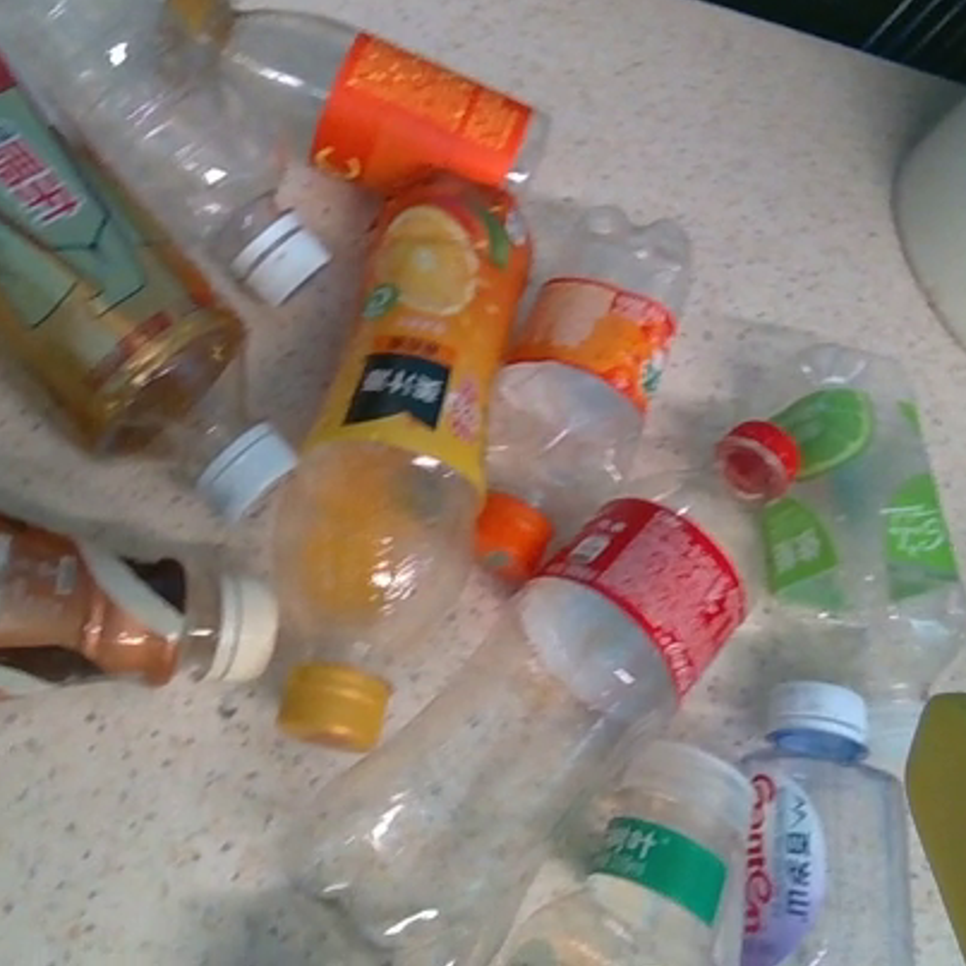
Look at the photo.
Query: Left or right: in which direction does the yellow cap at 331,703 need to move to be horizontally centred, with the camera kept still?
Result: Right.
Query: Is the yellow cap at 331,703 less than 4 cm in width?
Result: Yes.
